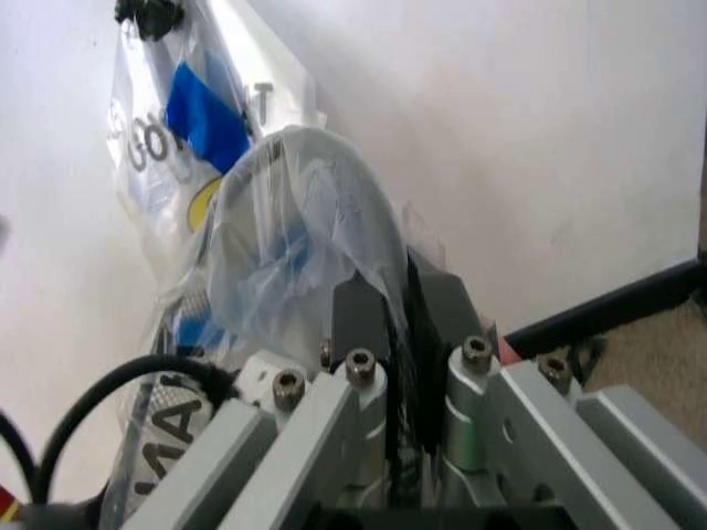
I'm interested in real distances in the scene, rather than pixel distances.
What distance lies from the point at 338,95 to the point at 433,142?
12.2 centimetres

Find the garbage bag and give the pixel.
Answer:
[298,209]

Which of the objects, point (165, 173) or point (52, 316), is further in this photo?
point (52, 316)

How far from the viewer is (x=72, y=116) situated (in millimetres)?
427

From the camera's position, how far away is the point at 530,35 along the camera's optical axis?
389mm

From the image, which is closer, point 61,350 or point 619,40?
point 619,40

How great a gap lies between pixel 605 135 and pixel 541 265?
0.472 ft

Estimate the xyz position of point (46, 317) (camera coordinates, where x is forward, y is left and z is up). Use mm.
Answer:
(550, 470, -56)

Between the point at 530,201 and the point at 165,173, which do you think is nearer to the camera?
the point at 165,173

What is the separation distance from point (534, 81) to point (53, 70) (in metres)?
0.548

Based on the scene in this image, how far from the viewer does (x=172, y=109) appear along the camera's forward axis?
14.82 inches

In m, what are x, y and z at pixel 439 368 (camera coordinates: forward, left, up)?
(0.088, -0.022, -0.018)

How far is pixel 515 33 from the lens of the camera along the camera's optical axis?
1.275ft

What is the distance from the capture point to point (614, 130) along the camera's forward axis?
429 millimetres

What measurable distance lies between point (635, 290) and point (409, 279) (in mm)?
563

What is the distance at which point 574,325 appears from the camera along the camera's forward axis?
1.756ft

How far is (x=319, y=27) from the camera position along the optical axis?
1.271 feet

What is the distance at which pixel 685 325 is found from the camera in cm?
49.9
